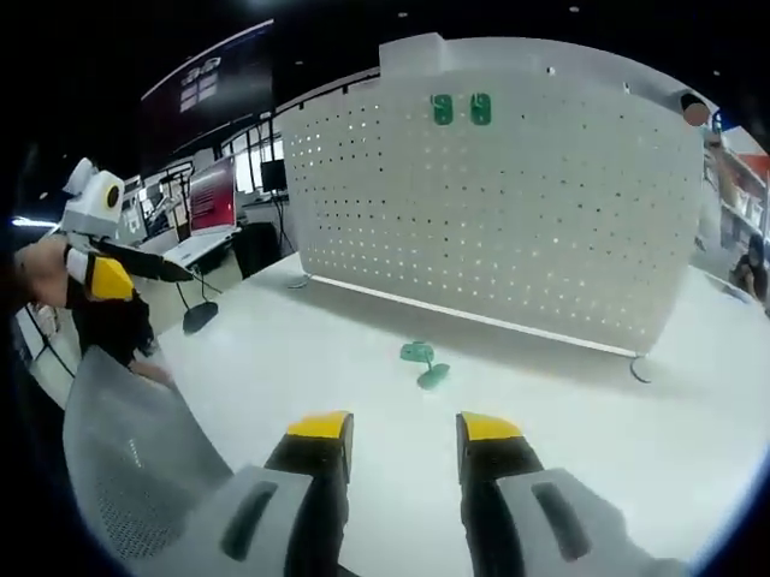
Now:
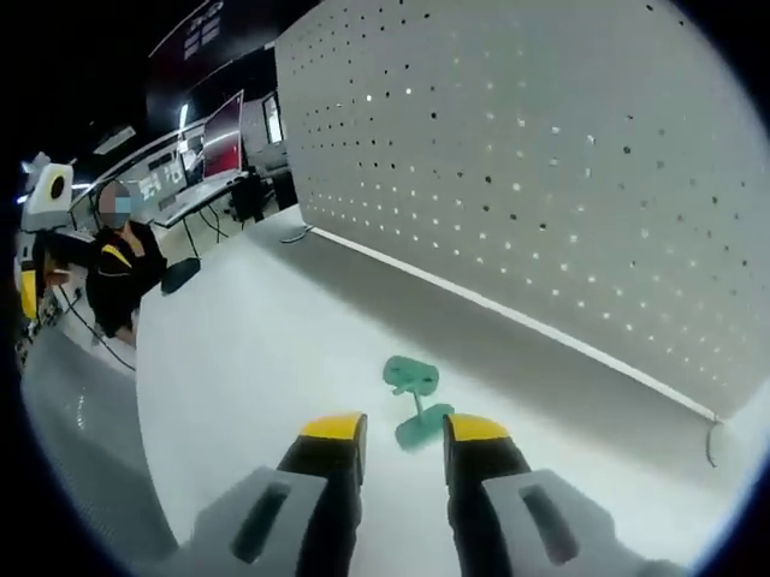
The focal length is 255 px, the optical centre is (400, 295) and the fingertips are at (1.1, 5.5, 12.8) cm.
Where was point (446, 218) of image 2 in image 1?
[427, 263]
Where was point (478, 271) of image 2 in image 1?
[454, 295]
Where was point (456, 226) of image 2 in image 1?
[434, 267]
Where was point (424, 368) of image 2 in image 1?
[427, 348]
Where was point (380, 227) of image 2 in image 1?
[376, 273]
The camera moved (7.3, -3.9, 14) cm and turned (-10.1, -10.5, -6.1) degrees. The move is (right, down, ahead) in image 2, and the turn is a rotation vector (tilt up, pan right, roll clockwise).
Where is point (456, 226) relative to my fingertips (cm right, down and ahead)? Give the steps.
In image 1: (434, 267)
Lens distortion: too large to triangulate
Depth ~ 22.7 cm
Right of the camera ~ 5.2 cm
Down from the camera ~ -6.4 cm
Offset = (right, down, depth) - fingertips = (5.2, -6.4, 22.7) - (1.1, 5.5, 12.8) = (4.1, -11.9, 9.9) cm
Would the fingertips close on that exact spot? no
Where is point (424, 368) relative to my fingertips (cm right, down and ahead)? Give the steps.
In image 1: (427, 348)
Lens distortion: small
Without the rotation = (427, 348) rotated by (10.1, 10.5, 6.1) degrees = (471, 308)
Parallax in y = 308 - 368 = -60 px
Pixels from centre = 308 - 295 = 13 px
Depth = (focal length * move down - pixels from centre * move ahead) / parallax = (255 * (-3.9) - 13 * 14) / (-60) = (-994.5 - 182) / (-60) = -1176.5 / (-60) = 19.6 cm
Right of the camera ~ 1.8 cm
Down from the camera ~ 5.9 cm
Offset = (right, down, depth) - fingertips = (1.8, 5.9, 19.6) - (1.1, 5.5, 12.8) = (0.7, 0.4, 6.8) cm
Would the fingertips close on that exact spot? no
